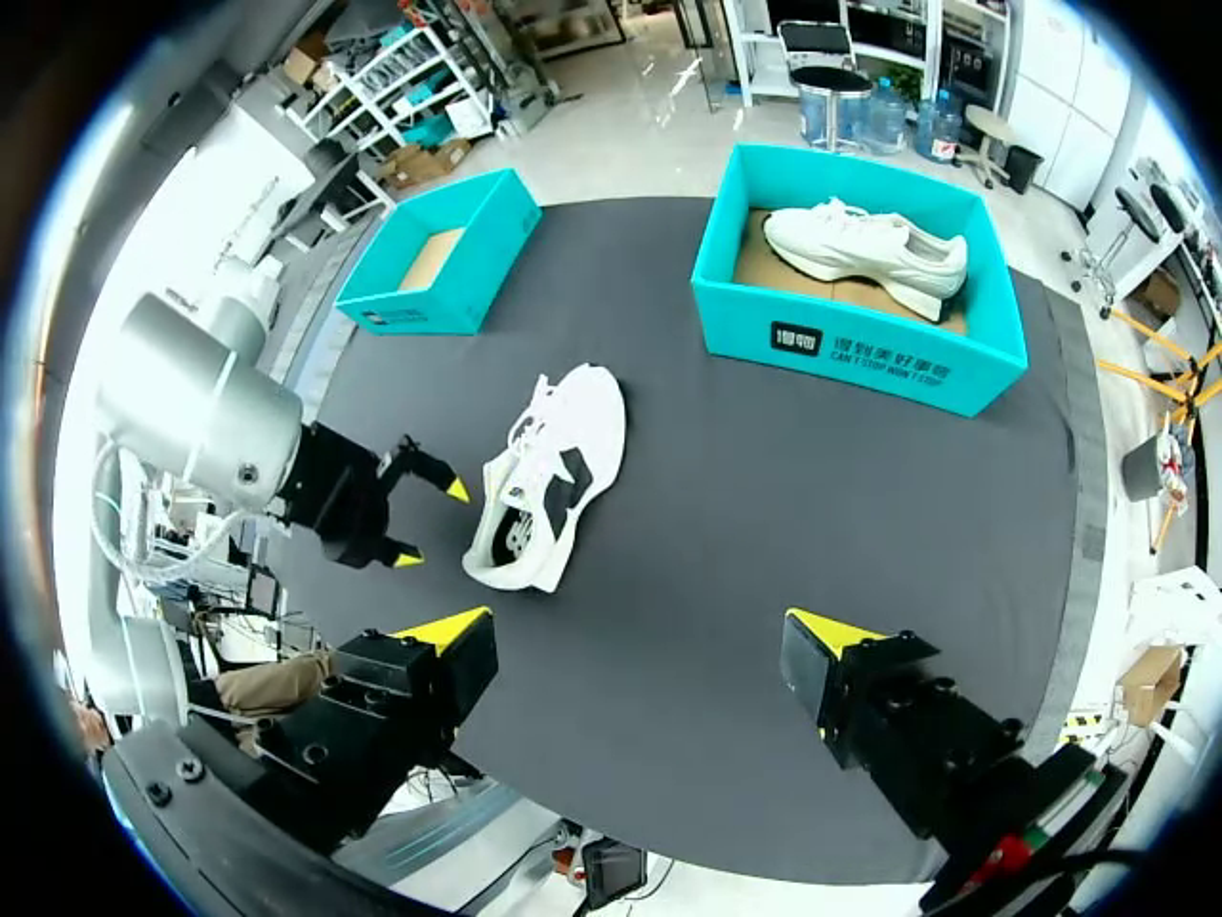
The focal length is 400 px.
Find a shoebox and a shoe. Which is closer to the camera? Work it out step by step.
Shoebox: pixel (766, 314), depth ≈ 37.7 cm
Shoe: pixel (562, 459), depth ≈ 44.8 cm
Depths: 37.7 < 44.8
Closer to the camera: shoebox
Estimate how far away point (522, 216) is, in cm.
61.8
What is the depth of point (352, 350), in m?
0.76
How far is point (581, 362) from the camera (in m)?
0.55
